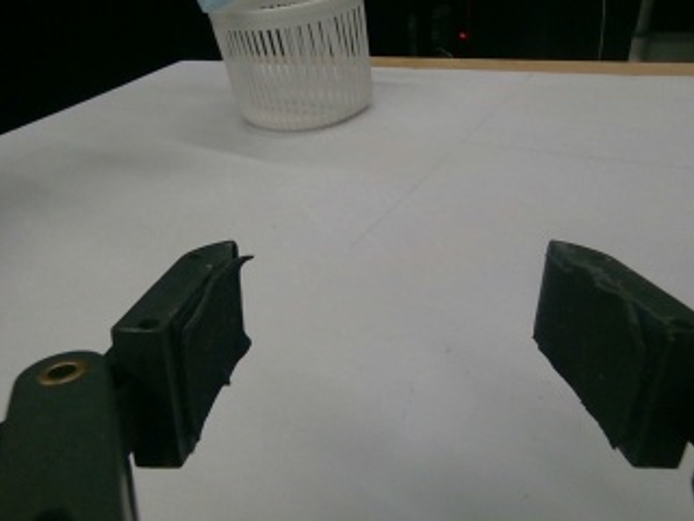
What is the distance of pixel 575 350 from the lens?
0.290ft

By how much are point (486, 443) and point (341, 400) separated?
53 millimetres

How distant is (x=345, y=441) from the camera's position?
0.160 metres

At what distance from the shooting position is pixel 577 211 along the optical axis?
23.9 cm

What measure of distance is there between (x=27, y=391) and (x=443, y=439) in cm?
12.6

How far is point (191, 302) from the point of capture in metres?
0.077

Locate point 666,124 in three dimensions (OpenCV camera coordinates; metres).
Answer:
(0.204, -0.086, 0.295)

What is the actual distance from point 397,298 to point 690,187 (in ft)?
0.544

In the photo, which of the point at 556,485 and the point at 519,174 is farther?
the point at 519,174

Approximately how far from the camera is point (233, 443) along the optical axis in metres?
0.166

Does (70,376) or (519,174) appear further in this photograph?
(519,174)

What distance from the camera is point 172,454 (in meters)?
0.073

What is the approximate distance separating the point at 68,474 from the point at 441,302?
0.170 meters

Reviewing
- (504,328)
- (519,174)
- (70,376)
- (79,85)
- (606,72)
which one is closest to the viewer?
(70,376)

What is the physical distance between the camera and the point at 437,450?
152mm

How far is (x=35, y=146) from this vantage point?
0.473 meters

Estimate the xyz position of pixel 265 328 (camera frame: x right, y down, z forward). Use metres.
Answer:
(-0.036, 0.030, 0.210)

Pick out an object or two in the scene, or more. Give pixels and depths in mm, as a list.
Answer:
- basket (300, 66): 351 mm
